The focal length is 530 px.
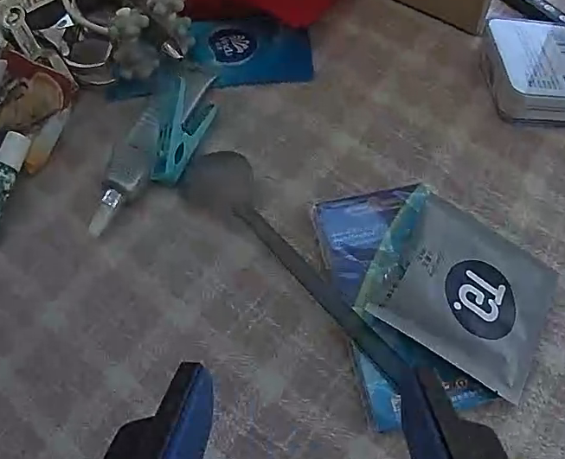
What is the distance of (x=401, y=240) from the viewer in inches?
9.15

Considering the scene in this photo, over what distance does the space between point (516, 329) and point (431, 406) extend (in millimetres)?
135

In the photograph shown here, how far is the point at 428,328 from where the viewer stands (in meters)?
0.204

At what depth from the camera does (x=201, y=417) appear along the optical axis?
0.104m

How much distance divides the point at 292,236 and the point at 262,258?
0.017 m

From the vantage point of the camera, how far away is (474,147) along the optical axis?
269 millimetres

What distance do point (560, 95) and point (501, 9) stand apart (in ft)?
0.365

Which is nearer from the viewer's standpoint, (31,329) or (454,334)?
(454,334)

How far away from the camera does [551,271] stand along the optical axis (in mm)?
230

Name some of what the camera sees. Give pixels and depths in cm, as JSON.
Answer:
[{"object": "sachets", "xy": [442, 301], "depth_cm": 20.9}]

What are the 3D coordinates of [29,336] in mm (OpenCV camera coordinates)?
(-118, 49, 226)

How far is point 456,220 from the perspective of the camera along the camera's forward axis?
0.765ft

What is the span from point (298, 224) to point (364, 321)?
5.8cm

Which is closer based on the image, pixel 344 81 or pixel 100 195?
pixel 100 195

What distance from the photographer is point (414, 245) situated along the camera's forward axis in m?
0.220

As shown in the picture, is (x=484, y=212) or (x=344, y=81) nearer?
(x=484, y=212)

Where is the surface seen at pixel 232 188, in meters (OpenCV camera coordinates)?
(-0.025, -0.020, 0.260)

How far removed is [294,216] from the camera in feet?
0.826
